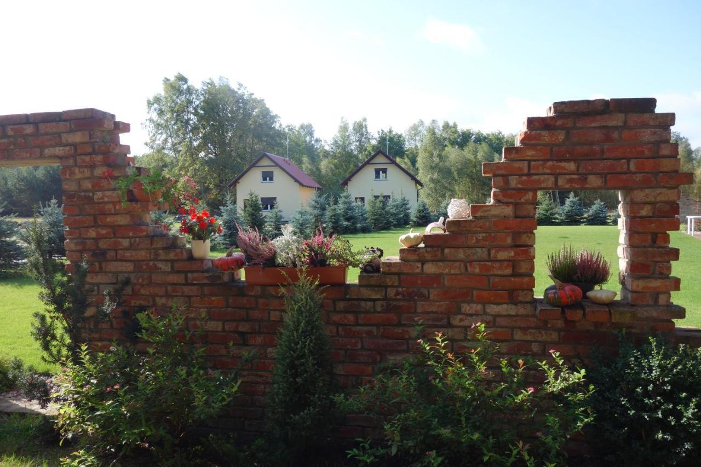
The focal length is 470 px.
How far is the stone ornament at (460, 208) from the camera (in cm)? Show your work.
Edge pixels: (447, 208), (469, 208)
Physical size ≈ 16.1 cm
Size in the image = 469 - 447 = 22 px
Distance from the camera = focal length · physical size / size in the image = 470 · 16.1 / 22 = 344.0 cm
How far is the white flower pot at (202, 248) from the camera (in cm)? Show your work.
Edge pixels: (200, 240), (200, 259)
Physical size ≈ 15.2 cm
Size in the image = 259 - 240 = 19 px
Distance from the camera = focal length · physical size / size in the image = 470 · 15.2 / 19 = 376.0 cm
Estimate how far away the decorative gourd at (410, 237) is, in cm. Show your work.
Edge pixels: (398, 238), (423, 238)
Physical size ≈ 17.2 cm
Size in the image = 423 - 398 = 25 px
Distance from the camera = focal length · physical size / size in the image = 470 · 17.2 / 25 = 323.4 cm
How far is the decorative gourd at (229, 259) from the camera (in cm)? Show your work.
Edge pixels: (212, 261), (245, 261)
Physical size ≈ 24.6 cm
Size in the image = 245 - 212 = 33 px
Distance from the camera = focal length · physical size / size in the image = 470 · 24.6 / 33 = 350.4 cm
